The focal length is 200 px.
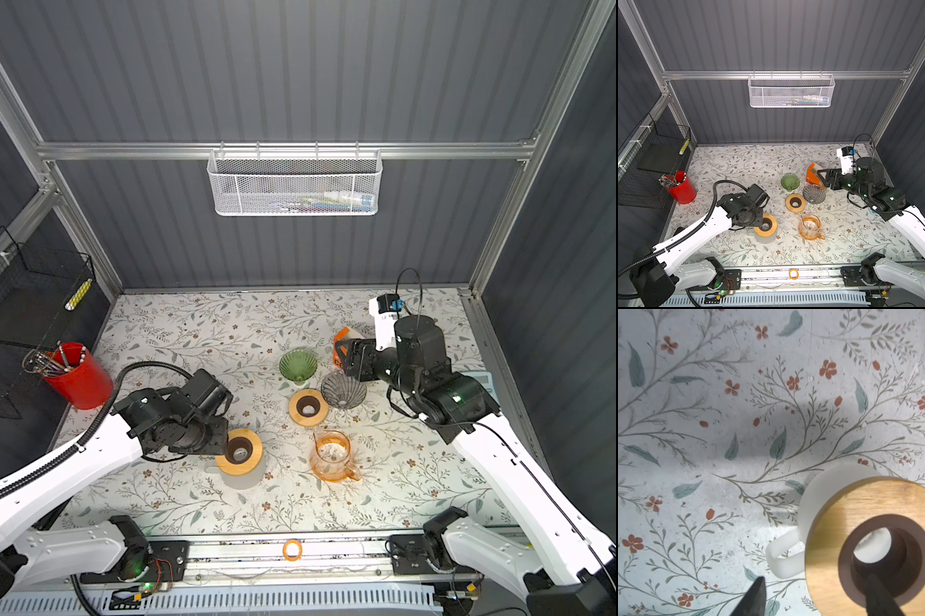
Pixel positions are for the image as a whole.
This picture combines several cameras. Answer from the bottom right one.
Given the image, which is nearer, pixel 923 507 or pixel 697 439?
pixel 923 507

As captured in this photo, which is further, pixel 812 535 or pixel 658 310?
pixel 658 310

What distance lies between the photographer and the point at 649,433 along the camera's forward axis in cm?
22.4

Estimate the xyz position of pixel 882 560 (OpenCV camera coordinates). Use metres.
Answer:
(0.082, 0.068, 0.133)

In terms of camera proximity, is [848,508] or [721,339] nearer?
[848,508]

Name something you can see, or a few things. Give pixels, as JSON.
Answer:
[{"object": "wooden ring", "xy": [886, 497]}, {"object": "white mug", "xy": [823, 492]}]

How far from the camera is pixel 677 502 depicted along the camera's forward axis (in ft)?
0.75

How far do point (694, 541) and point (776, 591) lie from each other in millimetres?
104

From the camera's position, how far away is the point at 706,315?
205mm

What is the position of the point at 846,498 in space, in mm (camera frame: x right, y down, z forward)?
(43, 19, 109)

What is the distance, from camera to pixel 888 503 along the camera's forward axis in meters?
0.10

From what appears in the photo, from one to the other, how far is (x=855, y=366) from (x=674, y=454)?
0.635 feet

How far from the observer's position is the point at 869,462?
0.649ft

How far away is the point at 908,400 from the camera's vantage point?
0.19 meters

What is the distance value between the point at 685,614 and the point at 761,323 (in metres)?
0.29

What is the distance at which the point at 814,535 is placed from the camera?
11.3 centimetres

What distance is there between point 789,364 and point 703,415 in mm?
95

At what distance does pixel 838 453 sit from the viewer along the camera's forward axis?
20.1 centimetres
